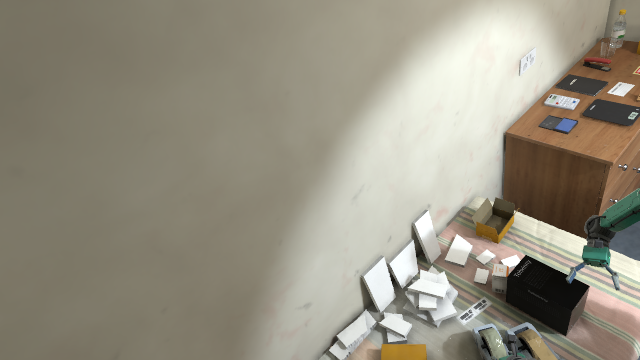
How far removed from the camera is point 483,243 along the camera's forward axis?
2.011 m

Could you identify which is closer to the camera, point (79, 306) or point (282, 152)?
point (79, 306)

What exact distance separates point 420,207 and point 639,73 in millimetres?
1504

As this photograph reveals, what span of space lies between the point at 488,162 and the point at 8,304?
205.4 cm

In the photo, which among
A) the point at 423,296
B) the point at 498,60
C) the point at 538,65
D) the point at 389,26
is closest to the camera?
the point at 389,26

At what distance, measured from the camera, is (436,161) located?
1862 millimetres

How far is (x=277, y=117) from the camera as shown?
1.192 meters

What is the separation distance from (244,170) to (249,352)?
0.682 meters

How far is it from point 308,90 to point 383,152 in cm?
46.5

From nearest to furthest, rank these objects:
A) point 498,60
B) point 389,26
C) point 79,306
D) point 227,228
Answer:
point 79,306, point 227,228, point 389,26, point 498,60

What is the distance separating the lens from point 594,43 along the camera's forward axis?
265.3 cm

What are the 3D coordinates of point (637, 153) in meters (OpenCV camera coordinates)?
(1.635, -0.136, 2.203)

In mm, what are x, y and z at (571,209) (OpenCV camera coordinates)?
(1288, 151, 2192)

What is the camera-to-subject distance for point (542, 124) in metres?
2.168

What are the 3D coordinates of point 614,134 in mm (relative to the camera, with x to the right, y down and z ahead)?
(1375, -212, 1997)

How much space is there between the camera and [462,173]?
6.786 ft

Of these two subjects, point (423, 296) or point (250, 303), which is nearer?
point (250, 303)

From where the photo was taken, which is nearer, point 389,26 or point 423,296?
point 389,26

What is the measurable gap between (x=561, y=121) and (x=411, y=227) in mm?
966

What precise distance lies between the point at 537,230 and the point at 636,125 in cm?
68.1

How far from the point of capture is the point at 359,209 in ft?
5.265

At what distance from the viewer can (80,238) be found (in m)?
0.943

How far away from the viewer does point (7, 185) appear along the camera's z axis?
0.815 metres
